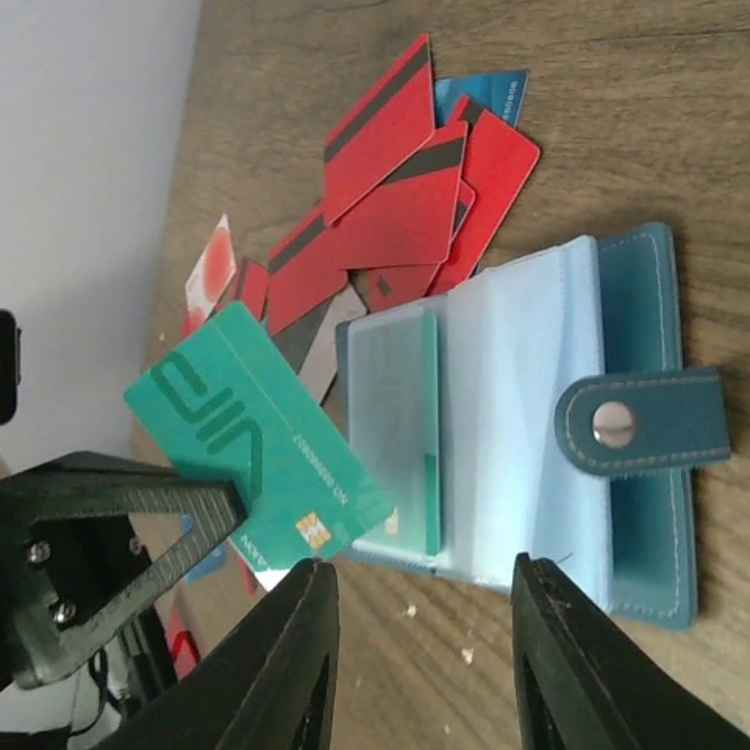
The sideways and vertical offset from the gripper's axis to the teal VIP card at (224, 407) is 6.5cm to the left and 2.2cm down.
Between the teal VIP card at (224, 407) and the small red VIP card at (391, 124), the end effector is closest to the teal VIP card.
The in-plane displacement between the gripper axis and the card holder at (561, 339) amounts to 3.7cm to the right and 1.1cm up.
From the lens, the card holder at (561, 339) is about 16.3cm away.
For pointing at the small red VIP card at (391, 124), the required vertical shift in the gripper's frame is up.
